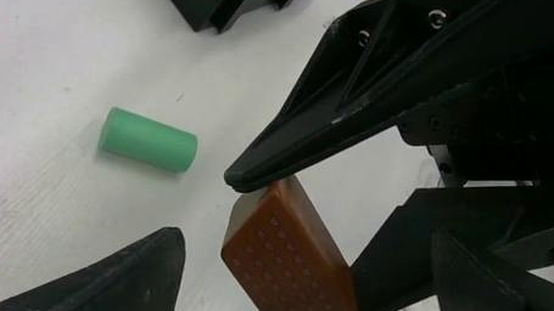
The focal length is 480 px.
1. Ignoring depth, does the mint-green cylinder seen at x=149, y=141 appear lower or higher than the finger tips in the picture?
In the picture, the mint-green cylinder seen at x=149, y=141 appears higher than the finger tips.
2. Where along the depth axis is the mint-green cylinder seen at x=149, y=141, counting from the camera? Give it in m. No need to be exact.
Depth: 0.32 m.
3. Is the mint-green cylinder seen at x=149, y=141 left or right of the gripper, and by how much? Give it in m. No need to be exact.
That's 0.11 m to the left.
